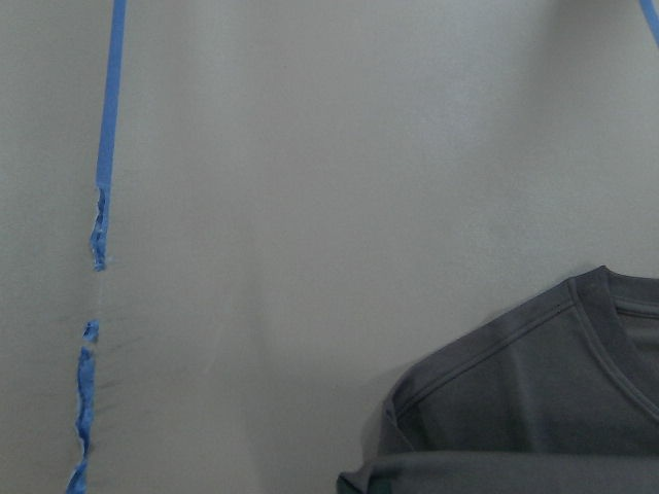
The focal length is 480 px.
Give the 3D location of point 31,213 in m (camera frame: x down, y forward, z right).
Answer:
(-0.021, 0.278, -0.173)

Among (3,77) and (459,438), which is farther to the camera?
(3,77)

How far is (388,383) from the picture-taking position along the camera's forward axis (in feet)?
0.776

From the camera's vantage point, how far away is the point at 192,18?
1.073ft

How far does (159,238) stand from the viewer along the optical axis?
270 millimetres

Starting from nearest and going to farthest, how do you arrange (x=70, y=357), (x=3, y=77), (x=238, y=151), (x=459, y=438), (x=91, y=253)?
1. (x=459, y=438)
2. (x=70, y=357)
3. (x=91, y=253)
4. (x=238, y=151)
5. (x=3, y=77)

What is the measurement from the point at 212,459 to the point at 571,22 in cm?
34.3

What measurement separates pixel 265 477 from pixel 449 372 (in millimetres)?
101

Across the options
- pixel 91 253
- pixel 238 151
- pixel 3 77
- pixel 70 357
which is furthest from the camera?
pixel 3 77

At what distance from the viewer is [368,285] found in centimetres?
25.6

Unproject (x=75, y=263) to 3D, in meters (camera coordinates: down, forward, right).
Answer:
(0.008, 0.266, -0.141)

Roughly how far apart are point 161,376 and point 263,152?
0.138 m

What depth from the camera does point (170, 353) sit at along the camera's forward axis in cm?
24.6

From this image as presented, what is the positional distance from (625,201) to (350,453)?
204mm

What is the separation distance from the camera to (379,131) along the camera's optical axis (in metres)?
0.291

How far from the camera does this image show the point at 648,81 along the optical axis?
0.297 m

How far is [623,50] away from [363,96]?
171mm

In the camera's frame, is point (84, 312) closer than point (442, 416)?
No

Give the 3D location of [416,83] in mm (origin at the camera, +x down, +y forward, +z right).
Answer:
(-105, 302, 55)

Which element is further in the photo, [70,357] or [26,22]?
[26,22]

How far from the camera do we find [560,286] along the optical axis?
0.250 metres

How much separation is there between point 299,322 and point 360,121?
129 millimetres

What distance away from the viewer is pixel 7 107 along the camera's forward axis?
1.001 feet
